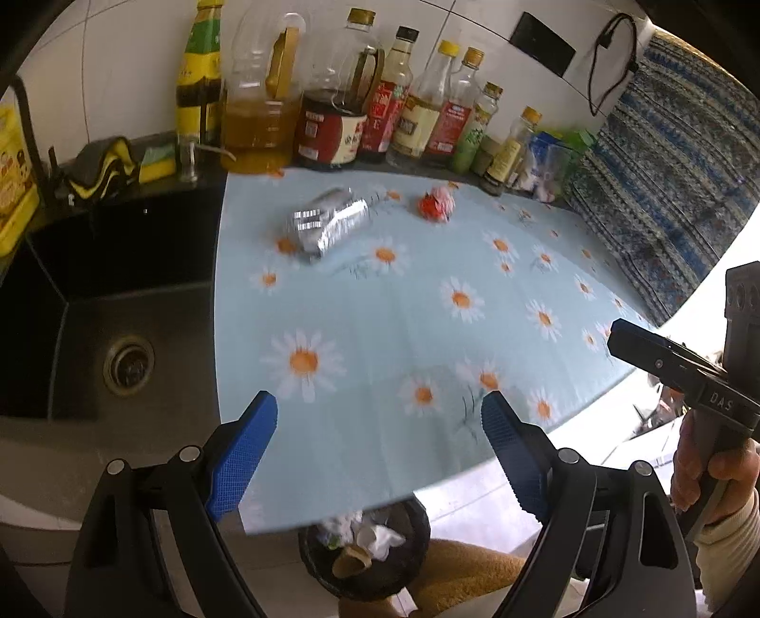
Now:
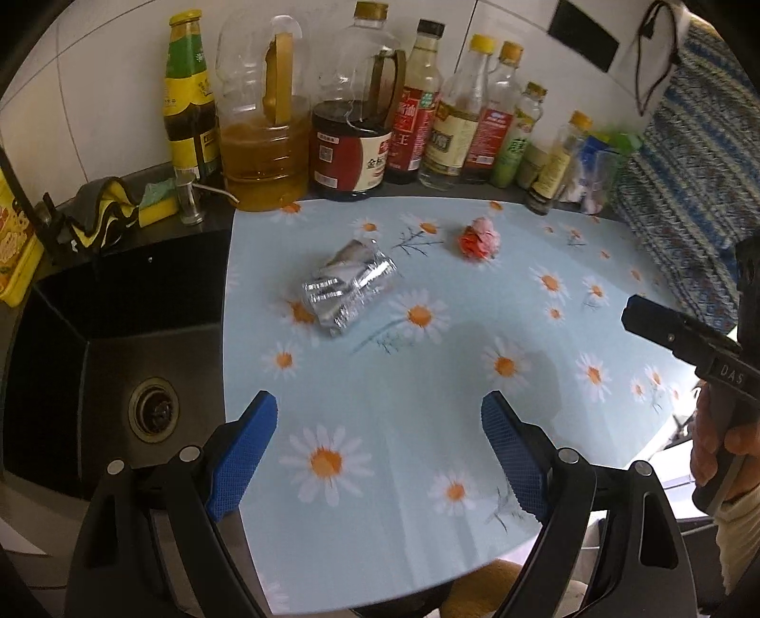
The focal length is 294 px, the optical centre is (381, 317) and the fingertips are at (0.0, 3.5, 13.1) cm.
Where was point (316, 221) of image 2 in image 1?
[298, 184]
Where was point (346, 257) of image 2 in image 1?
[327, 198]
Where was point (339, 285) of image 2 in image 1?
[322, 214]
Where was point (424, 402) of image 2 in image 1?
[390, 318]
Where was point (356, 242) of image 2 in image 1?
[335, 189]
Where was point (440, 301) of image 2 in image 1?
[403, 245]
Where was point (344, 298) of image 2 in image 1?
[325, 227]
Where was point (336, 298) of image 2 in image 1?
[317, 228]
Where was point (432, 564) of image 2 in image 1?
[408, 470]
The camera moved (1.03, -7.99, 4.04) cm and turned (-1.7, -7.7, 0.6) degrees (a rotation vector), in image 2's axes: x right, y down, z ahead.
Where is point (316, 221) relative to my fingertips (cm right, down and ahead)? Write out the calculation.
Match in image 1: (298, 184)
Lens distortion: too large to triangulate
Depth by eye ≈ 33.4 cm
Right of the camera ≈ -7.8 cm
Down from the camera ≈ -11.6 cm
Offset = (right, down, depth) - fingertips = (-7.8, -11.6, 33.4) - (0.0, 3.5, 13.1) = (-7.8, -15.1, 20.3) cm
Would the fingertips close on that exact spot? no
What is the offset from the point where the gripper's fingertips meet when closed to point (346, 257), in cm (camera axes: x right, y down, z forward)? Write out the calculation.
Match in image 1: (327, 198)
Lens distortion: too large to triangulate
Depth by eye ≈ 23.2 cm
Right of the camera = (x - centre x) * depth / focal length = (346 - 381) * 23.2 / 294 = -2.8 cm
Down from the camera = (y - centre y) * depth / focal length = (257 - 317) * 23.2 / 294 = -4.7 cm
Offset = (right, down, depth) - fingertips = (-2.8, -4.7, 23.2) - (0.0, 3.5, 13.1) = (-2.8, -8.2, 10.1) cm
Would the fingertips close on that exact spot? no
